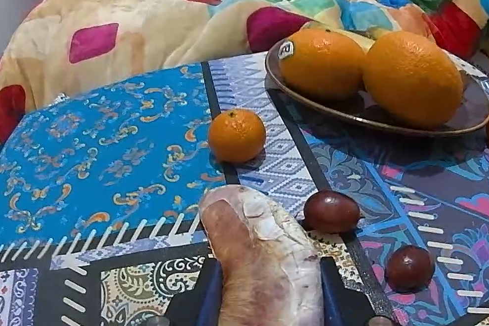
Prompt: Suppose the small orange near 237,134 is pushed on its left side, camera view. Does it slide toward the large orange near 411,78?
Response: yes

Prompt: Camera's view: is leftward or rightward the way to push the small orange near 237,134 so it ends up touching the large orange near 411,78?
Response: rightward

Prompt: Rotate this image 180 degrees: would the large orange near 411,78 then appear lower than the small orange near 237,134?
Response: yes

